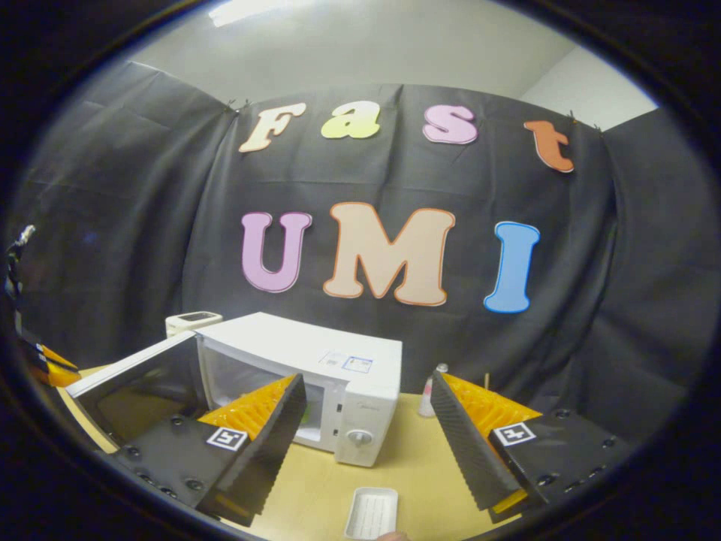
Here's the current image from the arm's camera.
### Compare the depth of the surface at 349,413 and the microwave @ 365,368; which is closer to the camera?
surface at 349,413

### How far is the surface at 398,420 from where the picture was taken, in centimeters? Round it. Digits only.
54

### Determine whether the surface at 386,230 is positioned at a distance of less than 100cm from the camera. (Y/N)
Y.

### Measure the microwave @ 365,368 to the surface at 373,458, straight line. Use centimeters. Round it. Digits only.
20

